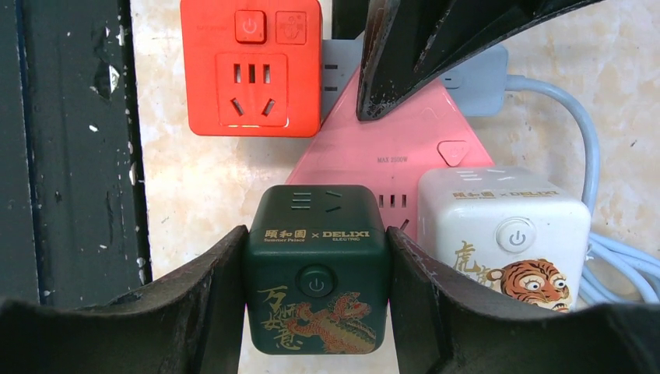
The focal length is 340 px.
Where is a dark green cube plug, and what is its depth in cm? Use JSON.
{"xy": [317, 262], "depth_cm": 11.9}
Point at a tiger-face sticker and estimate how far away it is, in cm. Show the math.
Location: (530, 280)
Edges: (494, 268), (569, 291)
Size in the image = √((569 - 494)² + (291 - 268)²) = 78 px
Real size ≈ 3.1 cm
Depth = focal length × real size / size in the image = 340 × 3.1 / 78 = 13.5 cm
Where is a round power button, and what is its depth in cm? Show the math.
Location: (516, 233)
Edges: (496, 235), (535, 235)
Size in the image = 535 - 496 = 39 px
Real size ≈ 1.5 cm
Depth = focal length × real size / size in the image = 340 × 1.5 / 39 = 13.1 cm
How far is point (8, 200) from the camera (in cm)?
21.0
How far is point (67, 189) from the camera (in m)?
0.22
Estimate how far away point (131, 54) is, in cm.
22.5
